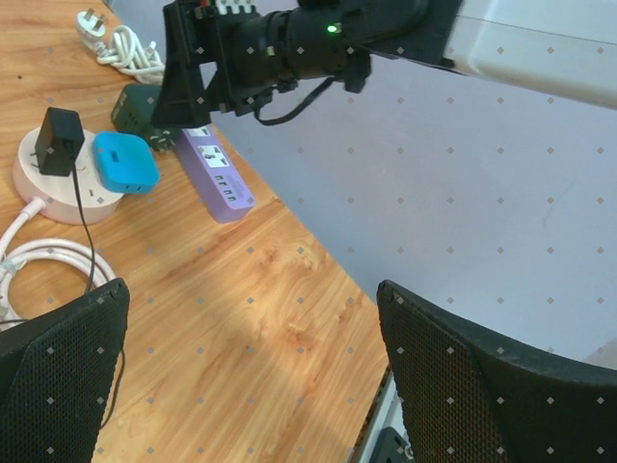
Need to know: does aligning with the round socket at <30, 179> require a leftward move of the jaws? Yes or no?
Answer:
yes
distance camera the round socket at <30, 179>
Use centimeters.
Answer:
approx. 35.4 centimetres
